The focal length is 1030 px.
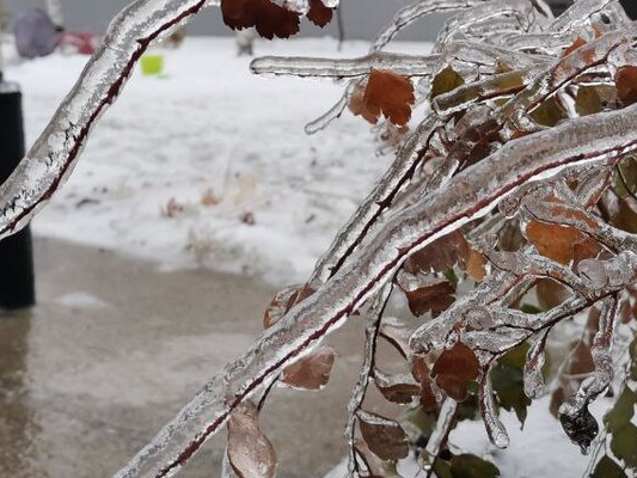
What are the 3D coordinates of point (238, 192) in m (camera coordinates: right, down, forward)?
(-0.32, -0.19, 4.18)

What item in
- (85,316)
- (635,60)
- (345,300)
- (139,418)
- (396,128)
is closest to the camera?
(345,300)

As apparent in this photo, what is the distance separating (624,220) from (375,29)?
727 inches

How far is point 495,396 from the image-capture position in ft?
4.11

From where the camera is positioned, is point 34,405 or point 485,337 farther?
point 34,405

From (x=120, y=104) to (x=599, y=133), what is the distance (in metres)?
7.34

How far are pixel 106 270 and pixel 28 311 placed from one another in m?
0.47

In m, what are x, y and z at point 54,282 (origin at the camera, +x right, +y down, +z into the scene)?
(-0.82, 0.13, 3.23)

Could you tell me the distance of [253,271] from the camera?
3.33 m

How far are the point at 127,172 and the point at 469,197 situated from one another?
4.33 meters

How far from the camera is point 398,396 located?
1013 millimetres

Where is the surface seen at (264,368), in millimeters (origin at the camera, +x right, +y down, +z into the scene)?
(-37, 89, 721)

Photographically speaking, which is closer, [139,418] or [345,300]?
[345,300]

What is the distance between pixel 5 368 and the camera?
2.50 metres

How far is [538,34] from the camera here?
1069 mm

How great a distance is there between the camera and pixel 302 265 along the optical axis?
337 centimetres

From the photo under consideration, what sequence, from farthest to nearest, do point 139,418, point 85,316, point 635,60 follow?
point 85,316 → point 139,418 → point 635,60

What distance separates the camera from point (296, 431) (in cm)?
213

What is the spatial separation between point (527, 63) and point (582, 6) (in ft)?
0.26

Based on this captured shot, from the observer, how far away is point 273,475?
0.75 m

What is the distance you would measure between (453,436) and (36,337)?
1234mm

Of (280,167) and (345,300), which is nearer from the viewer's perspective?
(345,300)

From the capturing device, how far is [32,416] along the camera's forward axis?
223 cm
